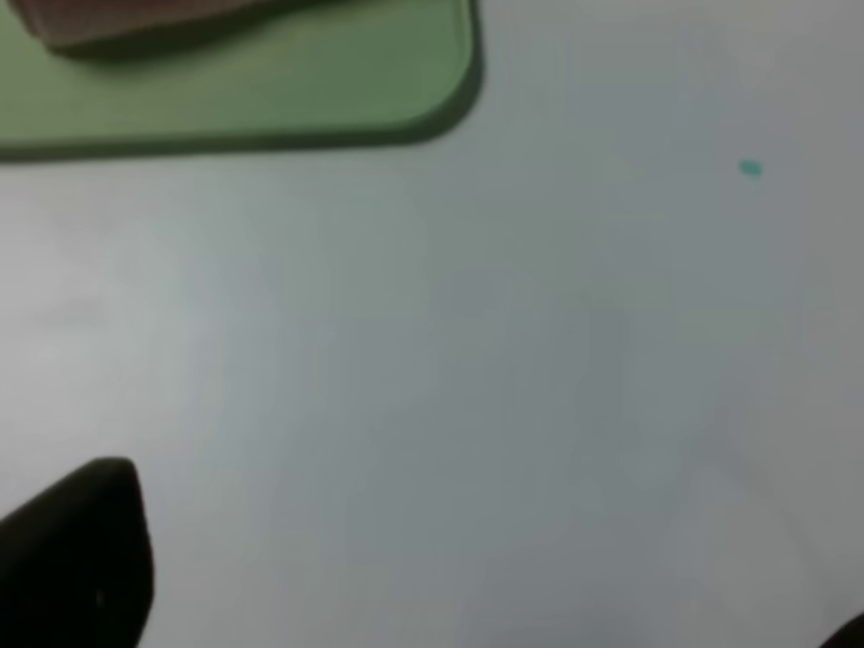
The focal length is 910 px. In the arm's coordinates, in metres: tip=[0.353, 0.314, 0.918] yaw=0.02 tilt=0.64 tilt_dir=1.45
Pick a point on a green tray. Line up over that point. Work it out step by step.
Green tray: pixel (370, 62)
Spot straight below the gripper: (444, 511)
Error right in the picture ≈ -0.027 m
Error up in the picture ≈ 0.154 m
Picture right, in the arm's axes = (cos(yaw), sin(yaw)) = (cos(0.02), sin(0.02)) = (1.000, 0.020)
Picture up, in the arm's axes = (-sin(yaw), cos(yaw)) = (-0.020, 1.000)
Move = error right * picture right + error up * picture up = -0.027 * (1.000, 0.020) + 0.154 * (-0.020, 1.000) = (-0.030, 0.153) m
Goal = tip + move = (0.353, 0.314) + (-0.030, 0.153) = (0.323, 0.467) m
Length of the move = sqrt((-0.030)^2 + 0.153^2) = 0.156 m
Lined up before the move (within 0.02 m)? 0.156 >= 0.02, so no
